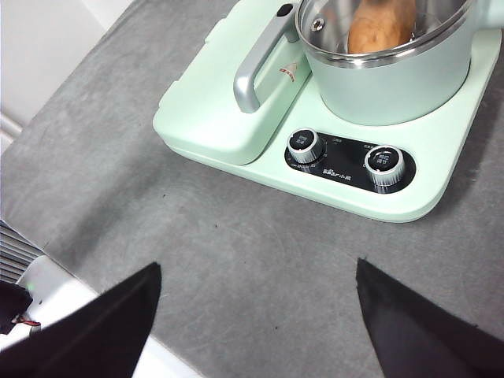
### sideways offset the pot at (394, 86) vs gripper
right by 11.9 centimeters

### Please report the left/right offset of the orange-brown potato at (383, 23) from the gripper.
right by 11.3 centimeters

### depth from camera for the pot at (394, 86)
31.2 centimeters

### I need the approach-axis distance from the fingertips to the orange-brown potato at (383, 23).
25.0 centimeters

